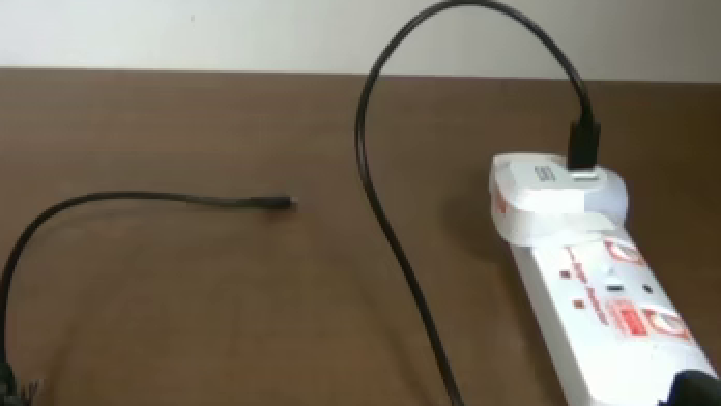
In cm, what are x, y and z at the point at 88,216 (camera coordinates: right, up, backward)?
(-17.1, -0.8, -42.0)

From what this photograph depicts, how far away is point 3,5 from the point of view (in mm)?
571

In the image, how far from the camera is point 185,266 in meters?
0.387

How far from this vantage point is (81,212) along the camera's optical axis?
42.4 cm

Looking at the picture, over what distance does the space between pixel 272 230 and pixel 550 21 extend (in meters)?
0.354

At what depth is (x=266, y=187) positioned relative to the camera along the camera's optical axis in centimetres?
45.9

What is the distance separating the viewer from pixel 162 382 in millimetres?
317

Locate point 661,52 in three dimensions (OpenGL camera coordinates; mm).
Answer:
(289, 144, -640)

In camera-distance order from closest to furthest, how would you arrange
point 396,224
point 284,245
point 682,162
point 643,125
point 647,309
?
1. point 647,309
2. point 284,245
3. point 396,224
4. point 682,162
5. point 643,125

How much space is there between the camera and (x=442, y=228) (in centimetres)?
43.1

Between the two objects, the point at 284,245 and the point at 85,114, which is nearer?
the point at 284,245

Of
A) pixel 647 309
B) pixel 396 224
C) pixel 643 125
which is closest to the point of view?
pixel 647 309

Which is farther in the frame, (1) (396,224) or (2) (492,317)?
(1) (396,224)

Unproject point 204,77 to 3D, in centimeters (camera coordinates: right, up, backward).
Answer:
(-14.3, 11.5, -60.7)

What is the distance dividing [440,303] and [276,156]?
18.4 cm

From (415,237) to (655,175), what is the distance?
207 millimetres

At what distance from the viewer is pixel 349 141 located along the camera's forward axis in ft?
1.701

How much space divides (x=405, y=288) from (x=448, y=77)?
312 mm

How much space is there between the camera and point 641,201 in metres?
0.471

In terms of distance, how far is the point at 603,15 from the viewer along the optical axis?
2.013 ft

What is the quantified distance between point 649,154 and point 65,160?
442 mm

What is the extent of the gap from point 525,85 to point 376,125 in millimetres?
169

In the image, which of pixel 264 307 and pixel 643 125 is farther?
pixel 643 125
